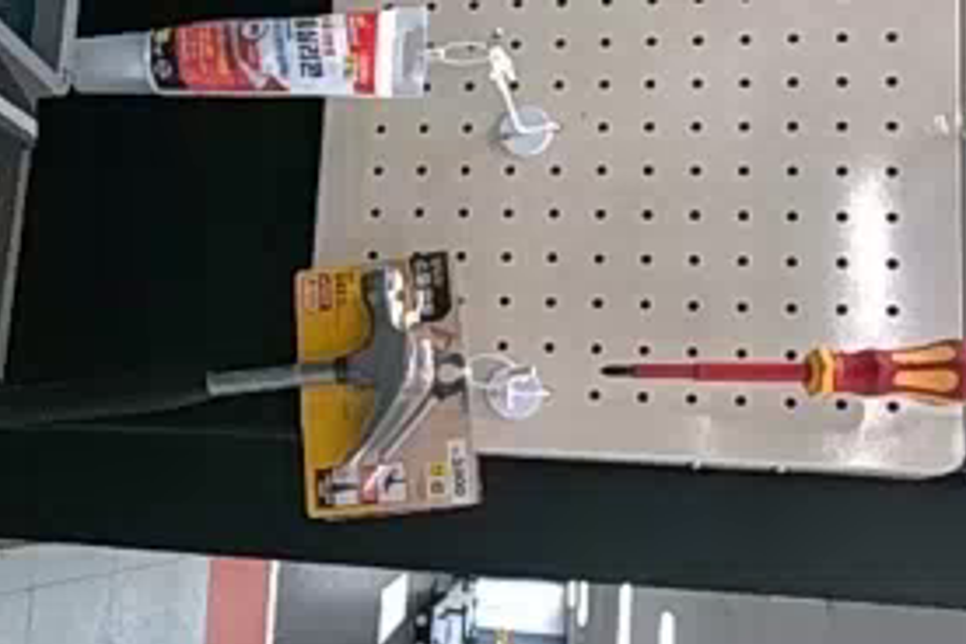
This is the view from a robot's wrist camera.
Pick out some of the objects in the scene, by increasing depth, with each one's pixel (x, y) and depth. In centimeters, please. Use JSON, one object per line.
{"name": "white red glue tube", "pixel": [351, 54], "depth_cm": 41.9}
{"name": "white pegboard hook", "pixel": [509, 386], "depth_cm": 47.5}
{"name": "beige pegboard", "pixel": [722, 176], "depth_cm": 47.6}
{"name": "white pegboard hook", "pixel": [526, 131], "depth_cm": 48.9}

